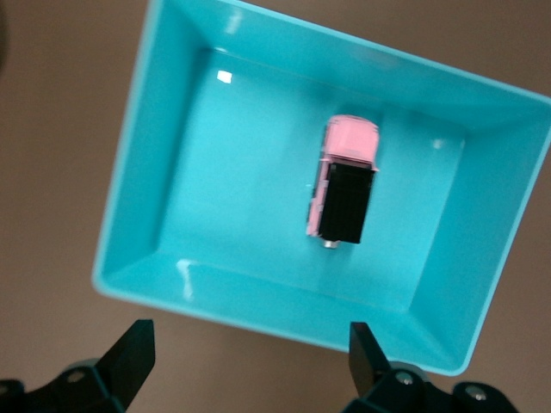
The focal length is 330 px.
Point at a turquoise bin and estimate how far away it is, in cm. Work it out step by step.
Pixel: (129, 181)
Endpoints: (122, 135), (516, 230)
Size in the image = √((516 − 122)² + (230 − 135)²) = 405 px
Real size ≈ 32.4 cm
Distance = focal length × real size ÷ size in the image = 330 × 32.4 ÷ 405 = 26.4 cm
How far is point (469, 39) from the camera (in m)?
0.34
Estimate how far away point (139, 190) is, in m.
0.29
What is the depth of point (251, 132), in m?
0.34
